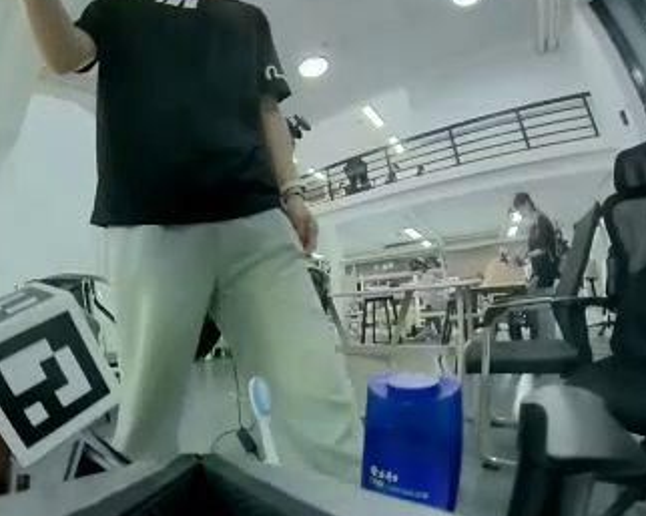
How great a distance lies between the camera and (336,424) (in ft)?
1.759

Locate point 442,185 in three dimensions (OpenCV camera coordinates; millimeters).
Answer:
(2087, -1242, 5510)

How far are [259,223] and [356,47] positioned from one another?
19.549 feet

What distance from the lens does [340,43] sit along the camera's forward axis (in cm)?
507.8

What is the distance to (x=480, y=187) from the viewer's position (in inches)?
207.19

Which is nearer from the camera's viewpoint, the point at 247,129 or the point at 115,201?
the point at 115,201

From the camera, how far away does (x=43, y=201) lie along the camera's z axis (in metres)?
1.902

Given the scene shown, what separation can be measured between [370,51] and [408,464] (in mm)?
6518

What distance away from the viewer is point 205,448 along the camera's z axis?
1.396 metres

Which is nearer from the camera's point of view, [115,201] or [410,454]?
[410,454]

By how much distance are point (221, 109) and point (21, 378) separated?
0.646 m

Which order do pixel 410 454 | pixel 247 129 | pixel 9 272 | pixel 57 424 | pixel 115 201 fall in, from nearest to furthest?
pixel 57 424 < pixel 410 454 < pixel 115 201 < pixel 247 129 < pixel 9 272

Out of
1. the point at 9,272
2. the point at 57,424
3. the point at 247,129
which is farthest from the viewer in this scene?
the point at 9,272

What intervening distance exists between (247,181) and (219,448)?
1394mm

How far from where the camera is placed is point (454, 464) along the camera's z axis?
0.139 m

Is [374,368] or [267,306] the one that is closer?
[267,306]

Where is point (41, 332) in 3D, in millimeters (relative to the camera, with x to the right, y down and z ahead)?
(-109, 28, 83)

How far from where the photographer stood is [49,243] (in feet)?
6.238

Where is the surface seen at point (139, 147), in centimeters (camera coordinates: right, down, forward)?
(-33.6, -22.9, 50.4)

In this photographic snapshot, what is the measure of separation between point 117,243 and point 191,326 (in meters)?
0.232

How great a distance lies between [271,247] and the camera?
594 mm

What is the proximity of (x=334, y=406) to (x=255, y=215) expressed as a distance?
0.396 m

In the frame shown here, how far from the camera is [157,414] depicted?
1.658 feet
